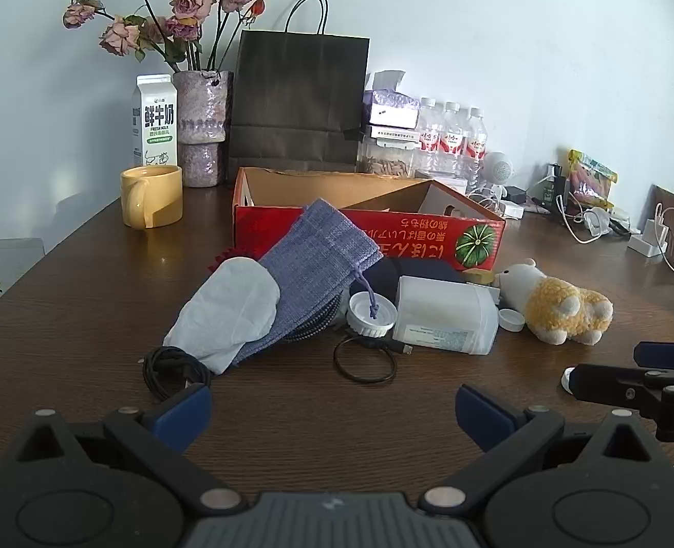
the purple knit pouch @ <321, 268> camera distance (inches) = 12
further back: the open red cardboard box @ <412, 236> or the plush bear @ <555, 304> = open red cardboard box
estimated depth of the yellow mug @ <152, 196> (inches) = 19
depth to point <168, 89> (inches) = 24
more distant: the pale cloth bag @ <229, 314> or point <617, 386> = pale cloth bag @ <229, 314>
further back: point <293, 189> or point <262, 476> = point <293, 189>
point <498, 459> z-depth (inches) = 3
point <601, 225> distance to camera (inches) = 31
